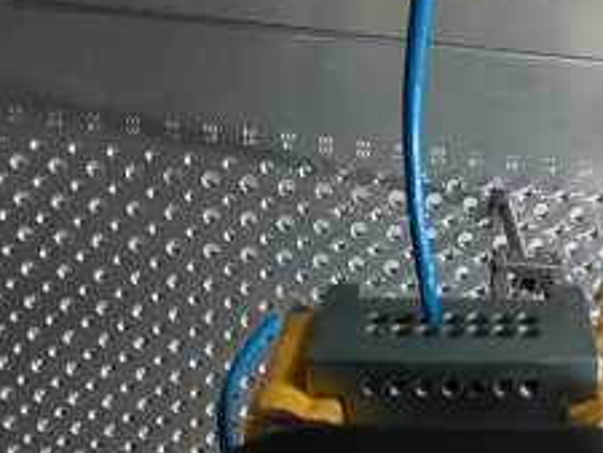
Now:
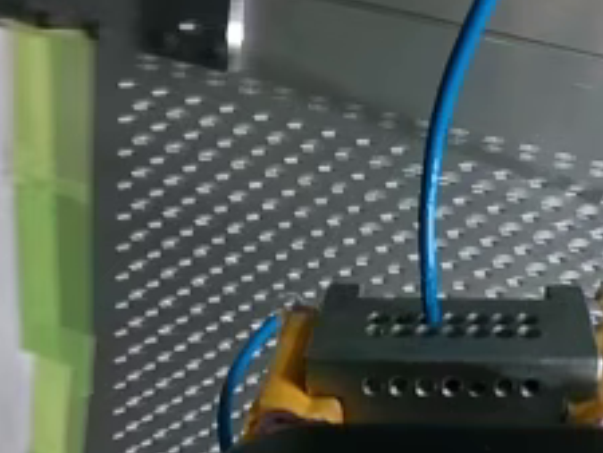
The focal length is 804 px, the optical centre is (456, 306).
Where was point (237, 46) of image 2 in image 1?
out of view
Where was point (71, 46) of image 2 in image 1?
out of view
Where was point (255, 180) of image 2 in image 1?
[4, 209]
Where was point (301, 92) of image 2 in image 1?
[39, 109]
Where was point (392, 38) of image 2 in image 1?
[120, 40]
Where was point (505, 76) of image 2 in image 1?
[246, 65]
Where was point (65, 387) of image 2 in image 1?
out of view
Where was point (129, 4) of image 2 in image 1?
out of view
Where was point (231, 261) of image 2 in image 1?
out of view
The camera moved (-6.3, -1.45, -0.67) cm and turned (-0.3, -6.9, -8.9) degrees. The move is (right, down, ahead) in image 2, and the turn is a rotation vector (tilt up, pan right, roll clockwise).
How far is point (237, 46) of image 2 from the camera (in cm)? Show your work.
Same point in image 1: out of view, so can't triangulate
Depth by eye ~ 44.9 cm
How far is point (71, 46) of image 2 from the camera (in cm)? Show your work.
Same point in image 1: out of view, so can't triangulate
Depth by eye ~ 46.4 cm
